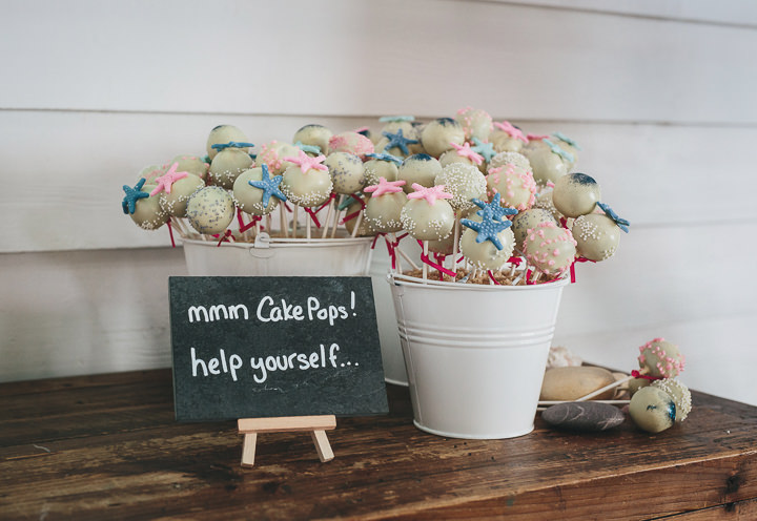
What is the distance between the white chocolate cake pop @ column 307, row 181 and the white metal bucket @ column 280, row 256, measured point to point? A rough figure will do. About 9 cm
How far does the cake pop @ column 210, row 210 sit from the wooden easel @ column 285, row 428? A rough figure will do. About 20 cm
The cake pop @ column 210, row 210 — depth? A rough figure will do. About 86 cm
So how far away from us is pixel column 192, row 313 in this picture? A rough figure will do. About 82 cm
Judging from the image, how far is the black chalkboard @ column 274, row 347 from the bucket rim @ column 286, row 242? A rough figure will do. About 13 cm
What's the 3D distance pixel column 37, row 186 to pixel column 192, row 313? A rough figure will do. About 31 cm
